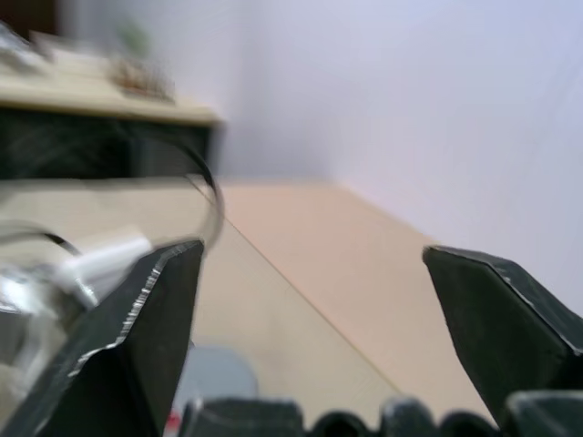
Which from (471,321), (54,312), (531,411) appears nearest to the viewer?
(531,411)

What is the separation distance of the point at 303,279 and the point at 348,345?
122mm

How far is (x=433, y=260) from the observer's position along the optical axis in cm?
9.7

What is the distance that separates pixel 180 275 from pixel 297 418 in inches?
1.67

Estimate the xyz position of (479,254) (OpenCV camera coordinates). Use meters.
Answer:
(0.044, 0.009, 0.082)

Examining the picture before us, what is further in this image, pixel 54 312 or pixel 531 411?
pixel 54 312

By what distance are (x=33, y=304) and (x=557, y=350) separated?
0.252 meters

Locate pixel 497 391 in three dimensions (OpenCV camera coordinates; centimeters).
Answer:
(4.2, 3.5, 7.2)

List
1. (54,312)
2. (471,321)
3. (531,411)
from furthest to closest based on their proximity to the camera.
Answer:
(54,312)
(471,321)
(531,411)

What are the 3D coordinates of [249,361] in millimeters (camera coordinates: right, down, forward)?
(-35, 133, 330)

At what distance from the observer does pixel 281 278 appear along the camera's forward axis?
478 mm

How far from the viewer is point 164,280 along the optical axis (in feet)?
0.236

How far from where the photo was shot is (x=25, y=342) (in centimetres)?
21.2

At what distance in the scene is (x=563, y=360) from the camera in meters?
0.058

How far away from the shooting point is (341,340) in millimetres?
388

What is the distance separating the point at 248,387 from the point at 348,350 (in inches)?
5.17

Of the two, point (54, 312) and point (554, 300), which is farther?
point (54, 312)

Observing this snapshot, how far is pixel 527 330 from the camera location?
2.50 inches

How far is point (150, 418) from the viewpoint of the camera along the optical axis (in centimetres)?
6.4

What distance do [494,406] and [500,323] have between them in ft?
0.060

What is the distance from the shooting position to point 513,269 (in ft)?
0.239
